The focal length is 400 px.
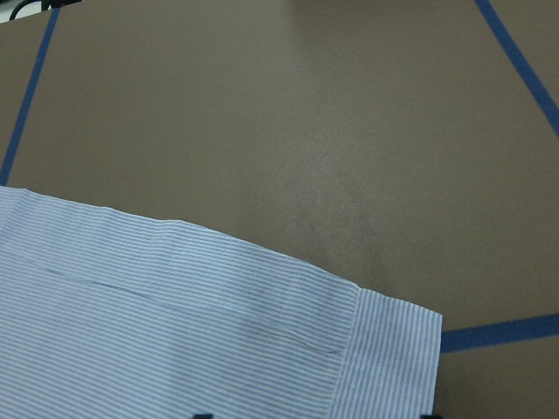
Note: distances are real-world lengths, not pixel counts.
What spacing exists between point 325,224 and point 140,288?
12.0 cm

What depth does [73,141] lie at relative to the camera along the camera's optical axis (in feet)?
1.069

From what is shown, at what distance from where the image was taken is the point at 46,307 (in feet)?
0.832

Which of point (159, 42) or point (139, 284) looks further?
point (159, 42)

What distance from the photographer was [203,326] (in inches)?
9.01

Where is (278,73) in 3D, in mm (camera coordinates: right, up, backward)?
(-2, 107, -321)

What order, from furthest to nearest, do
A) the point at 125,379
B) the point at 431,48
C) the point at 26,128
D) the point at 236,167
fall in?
1. the point at 26,128
2. the point at 431,48
3. the point at 236,167
4. the point at 125,379

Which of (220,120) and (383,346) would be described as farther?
(220,120)

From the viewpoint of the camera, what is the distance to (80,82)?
14.29 inches

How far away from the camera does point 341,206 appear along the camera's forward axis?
25.1 centimetres

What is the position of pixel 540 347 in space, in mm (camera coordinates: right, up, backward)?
(125, -67, -193)

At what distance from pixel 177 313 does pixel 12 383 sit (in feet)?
0.339

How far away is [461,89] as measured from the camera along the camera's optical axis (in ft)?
0.916

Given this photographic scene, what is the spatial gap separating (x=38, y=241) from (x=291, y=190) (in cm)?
18.0

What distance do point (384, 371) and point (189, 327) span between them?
0.108 meters

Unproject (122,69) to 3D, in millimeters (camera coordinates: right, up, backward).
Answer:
(-141, 124, -361)

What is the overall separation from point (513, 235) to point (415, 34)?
7.00 inches

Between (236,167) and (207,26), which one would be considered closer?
(236,167)

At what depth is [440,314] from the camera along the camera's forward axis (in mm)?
209

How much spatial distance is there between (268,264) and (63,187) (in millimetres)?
175

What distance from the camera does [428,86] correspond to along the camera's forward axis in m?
0.286

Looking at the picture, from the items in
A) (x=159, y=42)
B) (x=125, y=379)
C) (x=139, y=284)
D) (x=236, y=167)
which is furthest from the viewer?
(x=159, y=42)

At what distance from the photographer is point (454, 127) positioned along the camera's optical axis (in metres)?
0.265
